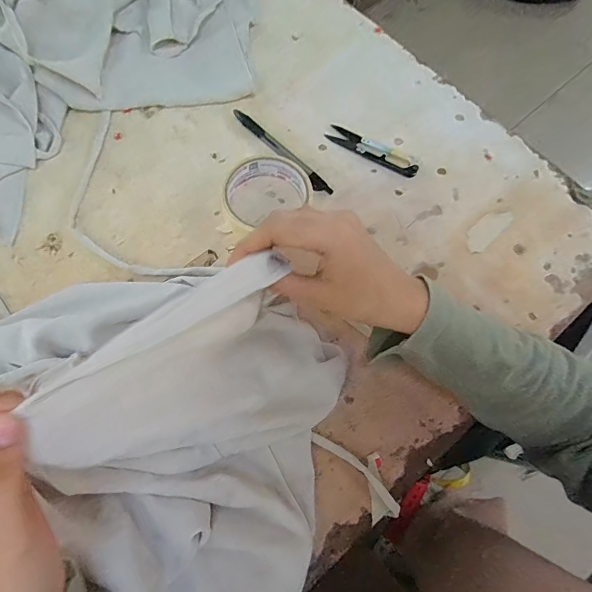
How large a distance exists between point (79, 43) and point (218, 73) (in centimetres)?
14.9

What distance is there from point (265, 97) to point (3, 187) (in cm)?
29.2

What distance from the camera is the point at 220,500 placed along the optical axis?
0.28 meters

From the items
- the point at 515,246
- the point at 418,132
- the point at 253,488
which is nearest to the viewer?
the point at 253,488

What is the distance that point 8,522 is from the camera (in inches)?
5.89

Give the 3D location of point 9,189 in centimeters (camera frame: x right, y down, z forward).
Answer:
(-29.0, -10.6, 37.9)

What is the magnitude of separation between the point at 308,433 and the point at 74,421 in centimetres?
19.0

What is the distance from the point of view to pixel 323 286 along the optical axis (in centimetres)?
26.1

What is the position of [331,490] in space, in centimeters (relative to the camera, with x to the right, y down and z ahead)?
(2.8, 16.3, 31.4)

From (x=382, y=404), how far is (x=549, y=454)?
142 mm

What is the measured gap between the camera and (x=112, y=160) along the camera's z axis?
409 mm

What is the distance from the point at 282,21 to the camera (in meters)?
0.49

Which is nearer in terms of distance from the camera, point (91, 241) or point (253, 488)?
point (253, 488)

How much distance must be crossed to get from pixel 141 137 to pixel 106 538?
38.3 centimetres

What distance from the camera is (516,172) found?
1.428ft

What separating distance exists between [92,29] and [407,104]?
35.5 centimetres

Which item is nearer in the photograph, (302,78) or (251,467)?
(251,467)

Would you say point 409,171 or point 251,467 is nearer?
point 251,467

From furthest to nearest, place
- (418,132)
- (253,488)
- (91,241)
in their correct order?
(418,132), (91,241), (253,488)

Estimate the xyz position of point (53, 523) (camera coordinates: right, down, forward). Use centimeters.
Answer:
(-16.1, 15.1, 23.2)

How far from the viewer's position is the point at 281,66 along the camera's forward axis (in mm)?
470

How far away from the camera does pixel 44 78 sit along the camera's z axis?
1.325 feet

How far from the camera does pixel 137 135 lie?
0.42 m
